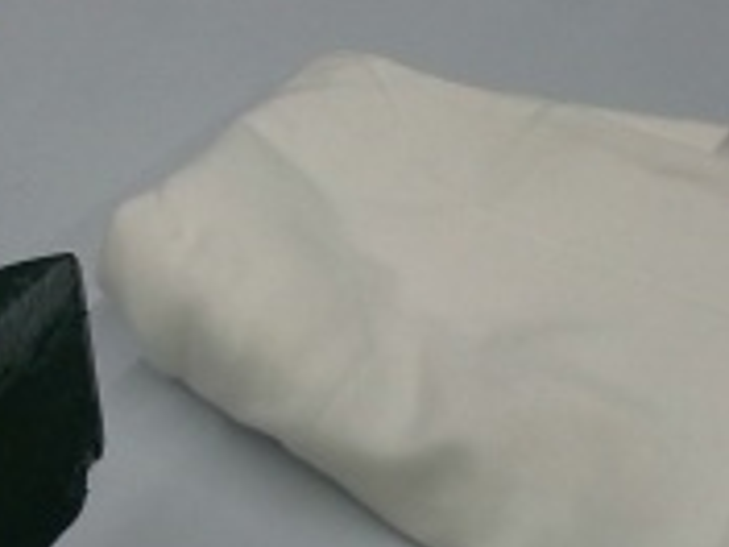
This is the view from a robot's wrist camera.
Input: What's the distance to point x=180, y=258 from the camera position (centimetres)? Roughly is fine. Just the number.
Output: 22
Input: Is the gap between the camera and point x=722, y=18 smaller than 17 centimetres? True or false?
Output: false
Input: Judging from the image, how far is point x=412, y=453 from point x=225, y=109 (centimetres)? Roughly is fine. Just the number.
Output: 19
